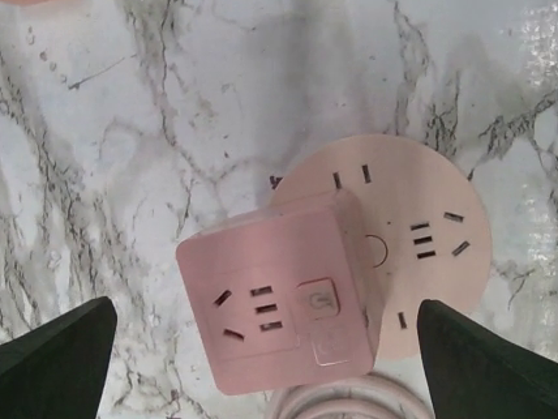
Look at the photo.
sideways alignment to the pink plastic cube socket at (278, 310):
Right 0.3 centimetres.
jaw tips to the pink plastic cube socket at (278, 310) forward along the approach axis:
1.3 centimetres.
